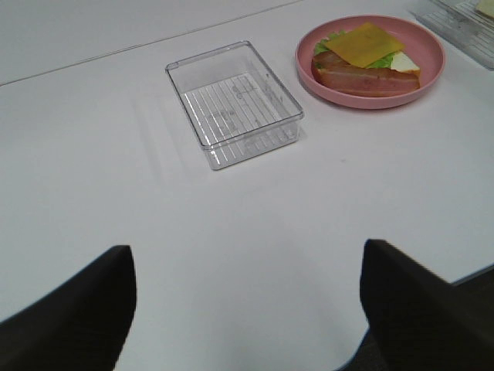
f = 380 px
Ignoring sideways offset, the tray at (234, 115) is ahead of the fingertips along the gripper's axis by 17.0 inches.
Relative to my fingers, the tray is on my left.
